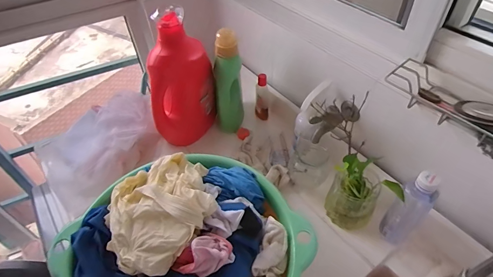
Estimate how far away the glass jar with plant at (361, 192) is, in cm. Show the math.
Edge pixels: (374, 159), (325, 209)
True size ≈ 13.9 cm
Apparent size = √((374 − 325)² + (209 − 159)²) = 70 px
Focal length ≈ 330 px
Depth = focal length × true size ÷ apparent size = 330 × 13.9 ÷ 70 = 65.5 cm
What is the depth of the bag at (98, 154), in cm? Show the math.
Edge pixels: (49, 188), (151, 111)
True size ≈ 32.2 cm
Apparent size = √((151 − 49)² + (188 − 111)²) = 128 px
Depth = focal length × true size ÷ apparent size = 330 × 32.2 ÷ 128 = 83.0 cm
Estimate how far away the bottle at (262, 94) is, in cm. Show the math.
Edge pixels: (262, 73), (261, 120)
True size ≈ 12.6 cm
Apparent size = √((262 − 261)² + (120 − 73)²) = 47 px
Depth = focal length × true size ÷ apparent size = 330 × 12.6 ÷ 47 = 88.5 cm
